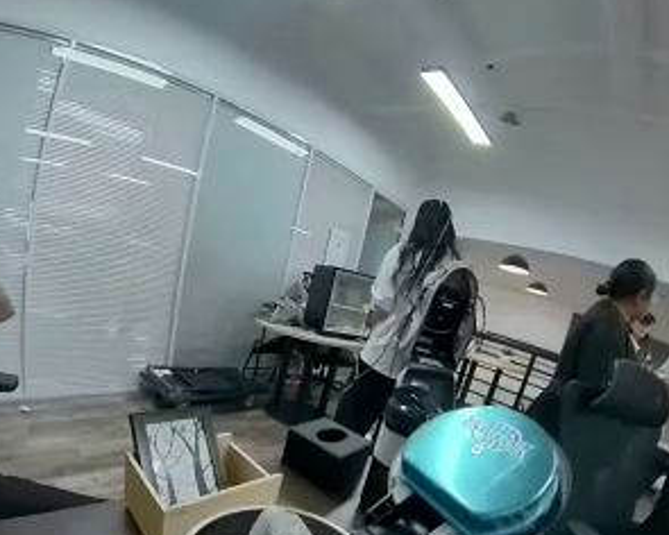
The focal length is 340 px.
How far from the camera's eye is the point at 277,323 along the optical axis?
2.383 m

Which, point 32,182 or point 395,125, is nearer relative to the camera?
point 32,182

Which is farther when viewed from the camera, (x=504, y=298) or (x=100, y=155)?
(x=504, y=298)

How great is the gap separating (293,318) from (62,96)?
7.129 ft

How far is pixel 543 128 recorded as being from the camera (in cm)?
395.8

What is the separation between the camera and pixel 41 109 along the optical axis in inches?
66.73

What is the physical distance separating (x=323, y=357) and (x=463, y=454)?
266.4 centimetres

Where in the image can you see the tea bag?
[266,527]

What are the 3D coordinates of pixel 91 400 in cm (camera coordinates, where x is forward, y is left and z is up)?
(190.8, 170.5, -84.1)

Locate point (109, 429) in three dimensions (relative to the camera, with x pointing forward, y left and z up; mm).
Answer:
(1624, 1359, -910)

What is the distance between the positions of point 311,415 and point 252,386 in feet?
1.799

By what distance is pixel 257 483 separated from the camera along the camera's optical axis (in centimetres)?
32.5

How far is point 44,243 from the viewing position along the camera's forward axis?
68.98 inches

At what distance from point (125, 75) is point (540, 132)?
4216 millimetres

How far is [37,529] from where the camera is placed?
21.4cm

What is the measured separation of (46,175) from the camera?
175.0 centimetres

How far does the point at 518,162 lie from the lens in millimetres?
4152
